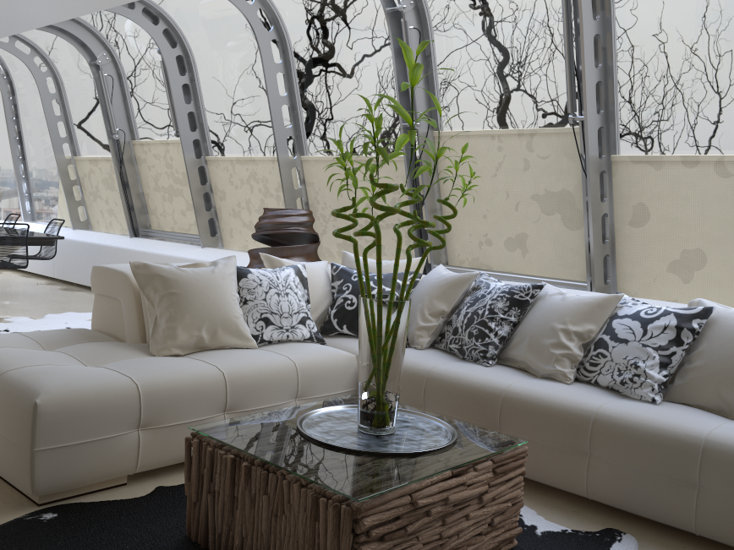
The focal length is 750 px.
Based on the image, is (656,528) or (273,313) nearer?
(656,528)

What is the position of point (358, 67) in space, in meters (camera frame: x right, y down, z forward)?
(-0.07, -1.78, 6.39)

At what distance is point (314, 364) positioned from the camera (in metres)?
3.97

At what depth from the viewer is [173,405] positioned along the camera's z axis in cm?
332

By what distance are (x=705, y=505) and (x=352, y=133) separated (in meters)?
4.52

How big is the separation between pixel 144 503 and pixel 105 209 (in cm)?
770

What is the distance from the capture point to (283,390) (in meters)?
3.80

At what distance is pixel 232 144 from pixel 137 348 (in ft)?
14.5

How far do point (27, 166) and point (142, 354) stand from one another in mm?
8998

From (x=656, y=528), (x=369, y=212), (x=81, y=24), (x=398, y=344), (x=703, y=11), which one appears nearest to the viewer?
(x=398, y=344)

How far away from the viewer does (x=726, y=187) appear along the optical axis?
15.2 ft

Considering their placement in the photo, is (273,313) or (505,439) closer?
(505,439)

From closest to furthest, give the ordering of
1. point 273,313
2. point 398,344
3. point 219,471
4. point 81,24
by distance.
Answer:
point 219,471 → point 398,344 → point 273,313 → point 81,24

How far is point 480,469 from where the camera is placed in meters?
2.67

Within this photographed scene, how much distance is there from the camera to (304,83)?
6.88 m

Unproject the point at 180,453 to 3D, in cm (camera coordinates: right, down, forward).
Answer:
(-84, 81, 338)

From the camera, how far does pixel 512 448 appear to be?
9.48 feet

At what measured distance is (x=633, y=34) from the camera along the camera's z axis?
4.79m

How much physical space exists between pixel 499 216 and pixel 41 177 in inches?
321

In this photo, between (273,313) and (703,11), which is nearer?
(273,313)

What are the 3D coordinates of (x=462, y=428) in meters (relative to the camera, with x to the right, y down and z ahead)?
(0.38, 0.61, 3.01)

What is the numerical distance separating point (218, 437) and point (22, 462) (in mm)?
864

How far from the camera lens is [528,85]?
17.7 ft
